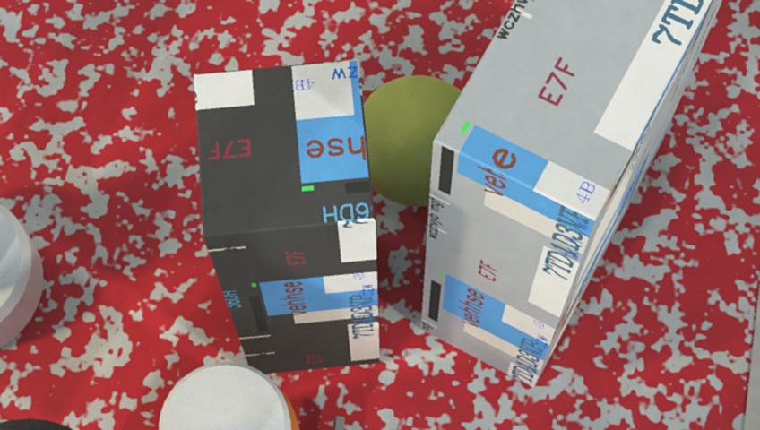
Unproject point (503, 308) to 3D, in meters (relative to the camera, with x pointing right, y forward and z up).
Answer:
(0.054, 0.641, -0.041)

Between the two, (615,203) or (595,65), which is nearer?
(595,65)

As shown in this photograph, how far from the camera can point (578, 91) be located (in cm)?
52.3

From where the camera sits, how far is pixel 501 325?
0.663 meters

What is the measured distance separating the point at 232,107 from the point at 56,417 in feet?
0.788

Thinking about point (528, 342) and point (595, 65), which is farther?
point (528, 342)

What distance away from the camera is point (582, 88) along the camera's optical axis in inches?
20.61

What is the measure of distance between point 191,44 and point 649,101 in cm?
34.4

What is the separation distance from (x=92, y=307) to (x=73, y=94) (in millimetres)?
123

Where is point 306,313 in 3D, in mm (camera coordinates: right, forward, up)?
(-33, 642, -44)

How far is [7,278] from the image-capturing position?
2.334 ft

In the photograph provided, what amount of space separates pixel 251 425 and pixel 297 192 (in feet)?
0.402

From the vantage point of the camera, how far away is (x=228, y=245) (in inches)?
21.70

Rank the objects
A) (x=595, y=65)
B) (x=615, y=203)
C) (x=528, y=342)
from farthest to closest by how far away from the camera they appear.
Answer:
(x=528, y=342) > (x=615, y=203) > (x=595, y=65)

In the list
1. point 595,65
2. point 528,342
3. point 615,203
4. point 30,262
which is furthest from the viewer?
point 30,262

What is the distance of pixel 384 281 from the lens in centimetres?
74.6

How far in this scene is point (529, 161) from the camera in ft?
1.684

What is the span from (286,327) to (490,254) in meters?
0.116

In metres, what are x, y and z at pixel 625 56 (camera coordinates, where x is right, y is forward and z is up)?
(0.089, 0.528, 0.058)

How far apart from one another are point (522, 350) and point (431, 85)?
14.0 cm

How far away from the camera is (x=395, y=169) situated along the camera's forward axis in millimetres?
711

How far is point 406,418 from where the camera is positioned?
0.720 m

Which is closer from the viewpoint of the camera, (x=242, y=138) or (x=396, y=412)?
(x=242, y=138)
